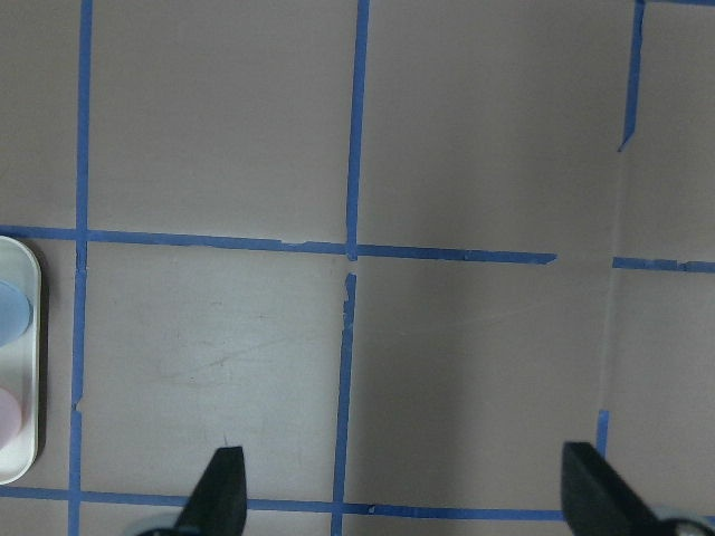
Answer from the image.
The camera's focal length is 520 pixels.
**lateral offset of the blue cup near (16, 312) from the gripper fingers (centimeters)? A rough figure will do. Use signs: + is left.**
31

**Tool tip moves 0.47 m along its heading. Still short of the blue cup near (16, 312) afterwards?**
No

